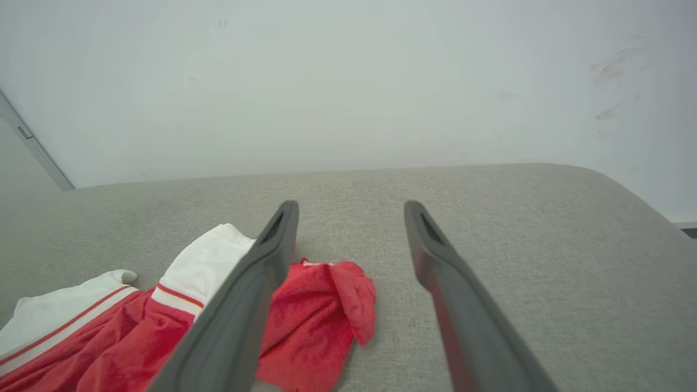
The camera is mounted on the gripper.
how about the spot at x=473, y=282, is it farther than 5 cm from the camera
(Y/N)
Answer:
Y
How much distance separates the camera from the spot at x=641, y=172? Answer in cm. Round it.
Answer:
About 59 cm.
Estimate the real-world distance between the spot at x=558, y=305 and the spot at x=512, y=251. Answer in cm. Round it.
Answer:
Straight line: 6 cm.
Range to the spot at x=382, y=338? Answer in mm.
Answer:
I'd estimate 213 mm.
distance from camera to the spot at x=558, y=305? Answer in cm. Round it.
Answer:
Maybe 22 cm.
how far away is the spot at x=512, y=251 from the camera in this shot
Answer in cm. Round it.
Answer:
Its depth is about 27 cm.
